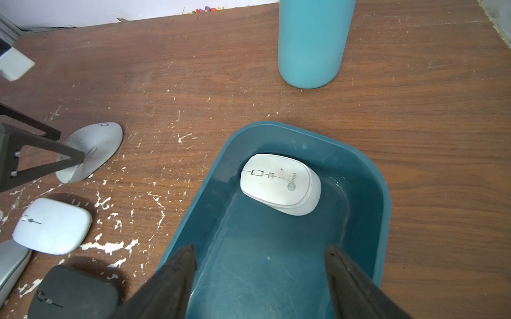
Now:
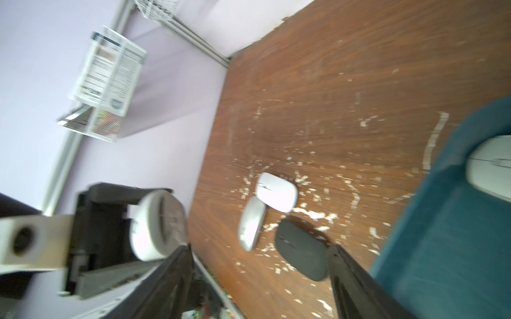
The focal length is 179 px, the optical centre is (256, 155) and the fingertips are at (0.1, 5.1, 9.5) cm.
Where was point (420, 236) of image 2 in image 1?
[209, 243]
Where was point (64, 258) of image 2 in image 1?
out of view
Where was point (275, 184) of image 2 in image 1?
[54, 215]
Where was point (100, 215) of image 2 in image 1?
out of view
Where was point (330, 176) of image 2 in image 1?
[139, 194]
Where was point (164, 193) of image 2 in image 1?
out of view
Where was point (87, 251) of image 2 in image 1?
out of view
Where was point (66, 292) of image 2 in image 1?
out of view
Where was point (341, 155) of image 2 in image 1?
[154, 171]
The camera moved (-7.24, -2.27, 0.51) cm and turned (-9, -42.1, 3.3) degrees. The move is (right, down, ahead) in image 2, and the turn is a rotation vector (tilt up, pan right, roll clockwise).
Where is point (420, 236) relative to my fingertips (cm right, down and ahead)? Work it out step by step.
Match in image 1: (209, 243)
Lens distortion: small
With the camera's turn undone = (209, 243) rotated by (9, 42.1, -3.3) degrees = (352, 214)
Parallax in x = 352 − 420 = -68 px
Pixels from centre = 352 − 256 = 96 px
Depth = (focal length × move right − pixels from centre × move ahead) / parallax = (179 × (-7.24) − 96 × 0.51) / (-68) = (-1295.96 − 48.96) / (-68) = -1344.92 / (-68) = 19.8 cm
Right of the camera ≈ 18.2 cm
Down from the camera ≈ 8.5 cm
Offset = (right, down, depth) − fingertips = (18.2, 8.5, 19.8) − (0.1, 5.1, 9.5) = (18.1, 3.4, 10.3) cm
Would closing now pinch that exact spot? no
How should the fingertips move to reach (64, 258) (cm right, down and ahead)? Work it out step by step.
Match in image 1: out of view, so can't triangulate
Depth by eye ≈ 18.3 cm
Right of the camera ≈ -19.6 cm
Down from the camera ≈ 9.9 cm
Offset = (right, down, depth) − fingertips = (-19.6, 9.9, 18.3) − (0.1, 5.1, 9.5) = (-19.7, 4.8, 8.8) cm
Would closing now pinch that exact spot? no
